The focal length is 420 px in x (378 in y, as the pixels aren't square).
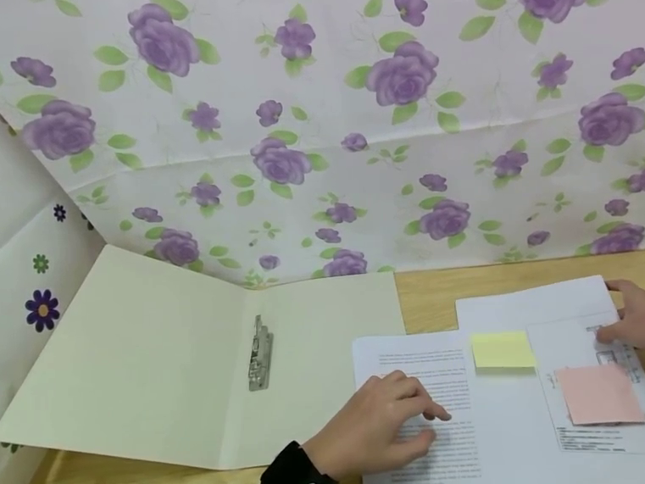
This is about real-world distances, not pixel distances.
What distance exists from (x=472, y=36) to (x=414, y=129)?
0.452 feet

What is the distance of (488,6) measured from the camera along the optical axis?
43.4 centimetres

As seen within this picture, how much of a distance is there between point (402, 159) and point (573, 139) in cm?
23.5

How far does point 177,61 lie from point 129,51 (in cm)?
5.8

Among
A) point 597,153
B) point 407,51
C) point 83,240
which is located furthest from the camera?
point 83,240

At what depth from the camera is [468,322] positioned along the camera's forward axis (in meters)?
0.62

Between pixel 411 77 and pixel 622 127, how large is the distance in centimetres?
30.5

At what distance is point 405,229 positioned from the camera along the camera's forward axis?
67.6 cm

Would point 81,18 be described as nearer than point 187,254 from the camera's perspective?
Yes

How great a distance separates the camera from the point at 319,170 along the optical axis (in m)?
0.60

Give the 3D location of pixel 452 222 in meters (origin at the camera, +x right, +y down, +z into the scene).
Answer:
(0.209, -0.035, 0.659)

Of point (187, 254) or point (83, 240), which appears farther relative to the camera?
point (187, 254)

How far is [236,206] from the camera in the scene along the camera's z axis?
2.167 ft

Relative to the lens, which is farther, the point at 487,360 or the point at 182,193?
the point at 182,193

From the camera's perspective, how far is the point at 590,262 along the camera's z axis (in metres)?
0.69

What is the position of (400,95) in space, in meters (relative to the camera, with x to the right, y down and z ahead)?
(0.098, -0.205, 0.514)

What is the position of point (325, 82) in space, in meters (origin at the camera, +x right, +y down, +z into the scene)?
(0.003, -0.217, 0.503)

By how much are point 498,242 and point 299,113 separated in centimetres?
39.3

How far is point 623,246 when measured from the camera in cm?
67.4

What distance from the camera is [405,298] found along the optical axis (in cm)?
68.4

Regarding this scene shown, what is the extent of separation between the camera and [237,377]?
62.0cm

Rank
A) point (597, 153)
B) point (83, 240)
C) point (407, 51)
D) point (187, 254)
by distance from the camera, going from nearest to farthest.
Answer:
point (407, 51), point (597, 153), point (83, 240), point (187, 254)

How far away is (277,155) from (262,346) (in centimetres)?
31.9
